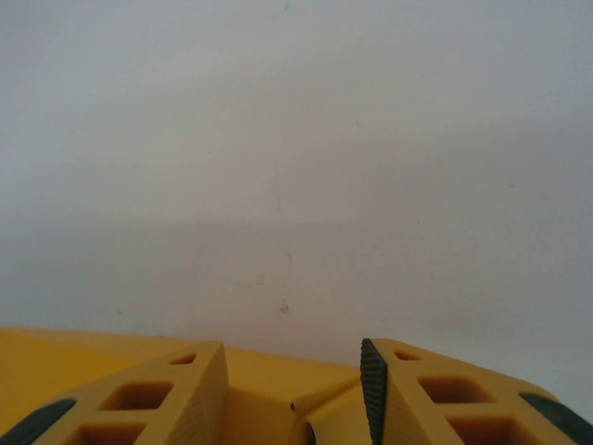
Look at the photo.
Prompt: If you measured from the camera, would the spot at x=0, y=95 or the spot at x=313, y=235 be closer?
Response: the spot at x=313, y=235

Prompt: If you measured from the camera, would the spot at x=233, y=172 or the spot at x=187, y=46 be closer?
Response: the spot at x=233, y=172

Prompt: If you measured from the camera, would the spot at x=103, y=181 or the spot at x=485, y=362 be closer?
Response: the spot at x=485, y=362

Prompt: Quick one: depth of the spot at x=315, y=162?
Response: 21.3 cm

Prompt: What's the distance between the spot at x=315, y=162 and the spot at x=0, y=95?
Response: 38.8 cm

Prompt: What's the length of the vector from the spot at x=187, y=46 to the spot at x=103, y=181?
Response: 12.6 cm

